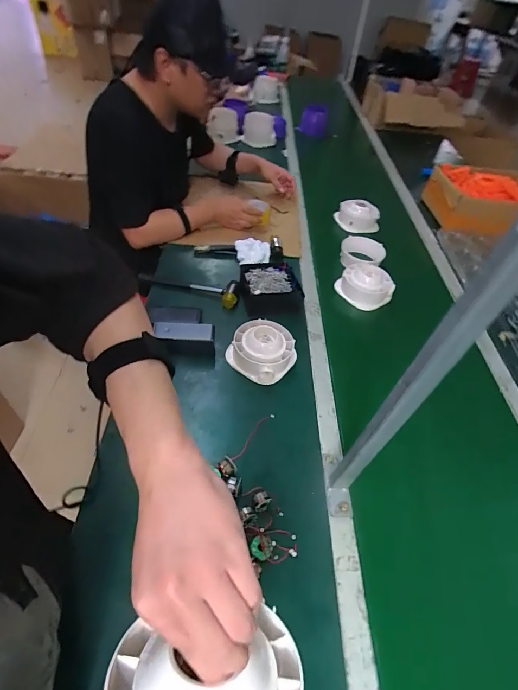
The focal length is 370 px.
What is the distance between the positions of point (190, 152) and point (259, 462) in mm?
1007

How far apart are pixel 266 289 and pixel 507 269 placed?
2.046 feet

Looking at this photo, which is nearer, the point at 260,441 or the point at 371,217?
the point at 260,441

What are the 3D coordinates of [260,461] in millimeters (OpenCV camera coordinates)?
(2, 208, 647)

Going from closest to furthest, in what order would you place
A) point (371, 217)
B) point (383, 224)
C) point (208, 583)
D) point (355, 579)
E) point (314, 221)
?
point (208, 583), point (355, 579), point (371, 217), point (383, 224), point (314, 221)

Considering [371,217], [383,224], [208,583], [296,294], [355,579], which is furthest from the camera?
[383,224]

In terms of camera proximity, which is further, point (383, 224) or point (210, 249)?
point (383, 224)

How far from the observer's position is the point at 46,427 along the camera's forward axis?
4.684ft

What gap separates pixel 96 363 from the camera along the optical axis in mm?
305

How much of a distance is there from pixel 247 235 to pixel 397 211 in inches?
22.65

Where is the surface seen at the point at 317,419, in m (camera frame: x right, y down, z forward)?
(0.117, 0.148, 0.729)

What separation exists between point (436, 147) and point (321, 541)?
78.04 inches

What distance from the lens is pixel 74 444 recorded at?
57.21 inches

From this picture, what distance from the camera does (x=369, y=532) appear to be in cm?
73.1

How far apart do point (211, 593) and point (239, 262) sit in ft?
2.953

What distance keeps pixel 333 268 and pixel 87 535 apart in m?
1.299

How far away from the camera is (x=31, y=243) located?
1.016 feet

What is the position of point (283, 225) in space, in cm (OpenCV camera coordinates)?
(7.6, -37.1, 114.4)

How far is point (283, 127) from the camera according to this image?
1592 millimetres

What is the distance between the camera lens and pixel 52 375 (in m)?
1.428

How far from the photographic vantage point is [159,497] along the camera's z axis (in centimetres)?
23.7

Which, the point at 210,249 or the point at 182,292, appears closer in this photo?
the point at 182,292

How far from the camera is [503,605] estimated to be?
62.0cm
